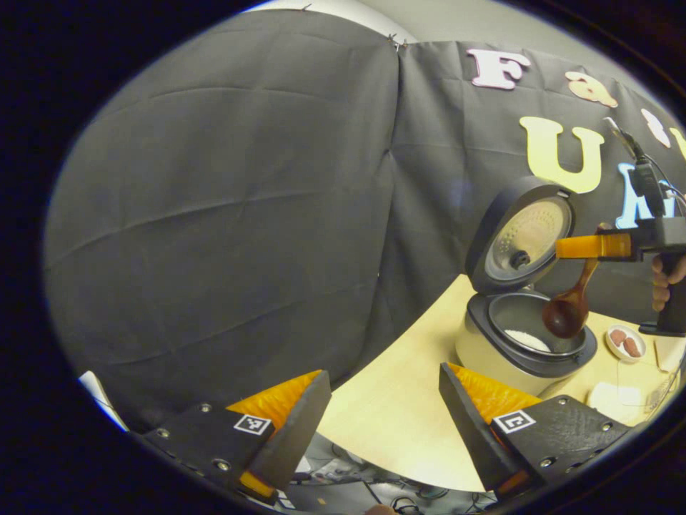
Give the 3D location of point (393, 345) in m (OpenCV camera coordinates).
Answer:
(0.107, 0.223, 0.467)

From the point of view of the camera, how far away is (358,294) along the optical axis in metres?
0.927

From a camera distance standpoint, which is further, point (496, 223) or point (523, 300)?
point (523, 300)

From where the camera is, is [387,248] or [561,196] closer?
[561,196]

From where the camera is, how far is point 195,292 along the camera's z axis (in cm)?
55.4

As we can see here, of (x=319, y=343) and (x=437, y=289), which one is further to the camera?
(x=437, y=289)

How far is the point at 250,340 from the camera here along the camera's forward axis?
2.246 feet

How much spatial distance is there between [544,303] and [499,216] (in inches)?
10.99

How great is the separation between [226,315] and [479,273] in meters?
0.688

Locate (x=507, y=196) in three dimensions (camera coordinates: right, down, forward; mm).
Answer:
(228, -103, 250)

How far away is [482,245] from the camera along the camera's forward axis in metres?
0.306

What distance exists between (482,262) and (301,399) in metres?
0.352

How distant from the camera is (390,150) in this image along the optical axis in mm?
913

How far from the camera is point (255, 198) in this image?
0.620 meters

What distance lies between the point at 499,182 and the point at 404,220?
0.444m

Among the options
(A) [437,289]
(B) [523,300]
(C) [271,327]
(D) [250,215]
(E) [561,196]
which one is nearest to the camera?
(E) [561,196]

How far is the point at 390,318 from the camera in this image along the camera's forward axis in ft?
3.763

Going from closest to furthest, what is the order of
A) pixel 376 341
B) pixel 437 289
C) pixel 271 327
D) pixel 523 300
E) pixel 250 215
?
pixel 523 300 → pixel 250 215 → pixel 271 327 → pixel 437 289 → pixel 376 341

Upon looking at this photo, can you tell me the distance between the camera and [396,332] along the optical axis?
117.7cm

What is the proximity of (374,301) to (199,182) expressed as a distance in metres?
0.917

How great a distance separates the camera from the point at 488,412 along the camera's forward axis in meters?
0.065

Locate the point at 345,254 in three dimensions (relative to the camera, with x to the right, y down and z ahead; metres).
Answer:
(0.009, -0.011, 0.853)

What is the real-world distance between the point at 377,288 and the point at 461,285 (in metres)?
0.430
